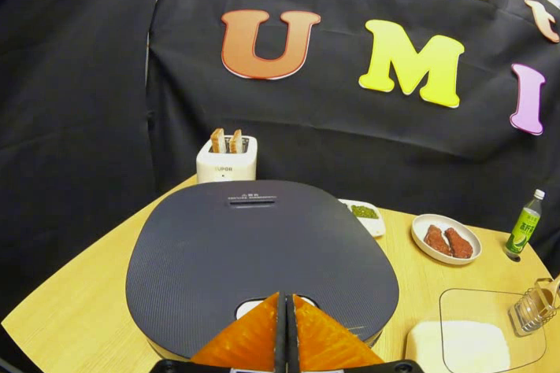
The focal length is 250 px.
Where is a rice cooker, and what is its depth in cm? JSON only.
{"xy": [258, 259], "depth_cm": 19.5}
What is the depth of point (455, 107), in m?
0.606
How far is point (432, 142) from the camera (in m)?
0.662
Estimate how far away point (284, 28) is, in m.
0.568
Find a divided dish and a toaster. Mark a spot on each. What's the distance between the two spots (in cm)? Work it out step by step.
Divided dish: pixel (365, 214), depth ~ 58.0 cm
Toaster: pixel (226, 158), depth ~ 46.7 cm
Offset in the image plane ~ 32.5 cm
Depth offset = 58.0 - 46.7 = 11.3 cm
Straight-line distance = sqrt(offset in the image plane**2 + depth offset**2) = sqrt(32.5**2 + 11.3**2) = 34.4 cm
